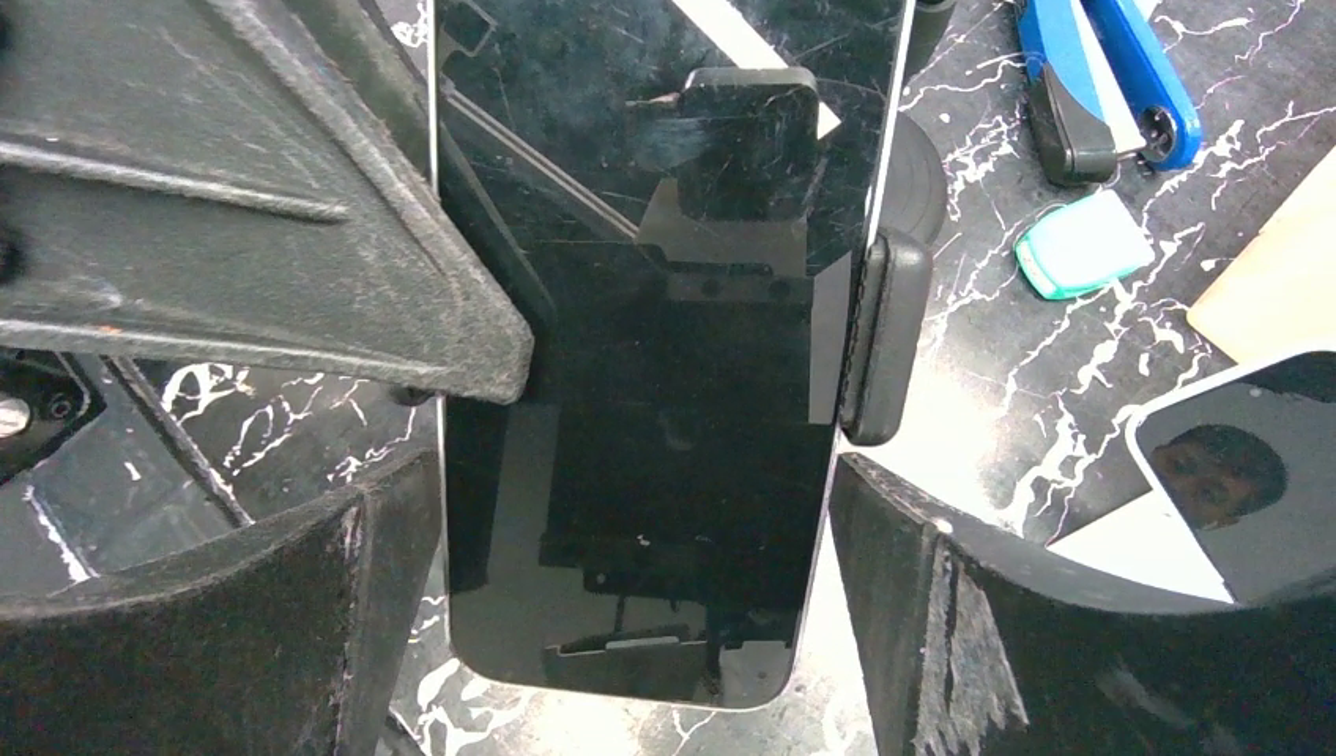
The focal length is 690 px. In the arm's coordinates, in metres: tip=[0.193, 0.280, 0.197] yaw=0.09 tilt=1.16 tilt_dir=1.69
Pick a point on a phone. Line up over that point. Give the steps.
Phone: at (1231, 441)
Spot straight below the gripper: (633, 465)
Offset right in the picture: about 0.205 m
Offset up in the picture: about 0.023 m
Picture right, in the arm's axes = (cos(yaw), sin(yaw)) = (cos(0.09), sin(0.09)) = (0.996, 0.090)
Picture up, in the arm's axes = (-sin(yaw), cos(yaw)) = (-0.090, 0.996)
Move = offset right * picture right + offset up * picture up = 0.205 * (0.996, 0.090) + 0.023 * (-0.090, 0.996) = (0.202, 0.041) m
New position = tip + move = (0.193, 0.280) + (0.202, 0.041) = (0.395, 0.321) m
Distance to move = sqrt(0.202^2 + 0.041^2) = 0.206 m
Lined up already (within 0.02 m)? 0.206 >= 0.02, so no
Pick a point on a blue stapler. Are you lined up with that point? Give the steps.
Blue stapler: at (1078, 142)
Spot straight below the gripper: (633, 465)
Offset right in the picture: about 0.208 m
Offset up in the picture: about 0.188 m
Picture right, in the arm's axes = (cos(yaw), sin(yaw)) = (cos(0.09), sin(0.09)) = (0.996, 0.090)
Picture up, in the arm's axes = (-sin(yaw), cos(yaw)) = (-0.090, 0.996)
Move = offset right * picture right + offset up * picture up = 0.208 * (0.996, 0.090) + 0.188 * (-0.090, 0.996) = (0.190, 0.206) m
New position = tip + move = (0.193, 0.280) + (0.190, 0.206) = (0.383, 0.486) m
Distance to move = sqrt(0.190^2 + 0.206^2) = 0.280 m
Lined up (within 0.02 m)? 0.280 >= 0.02, so no
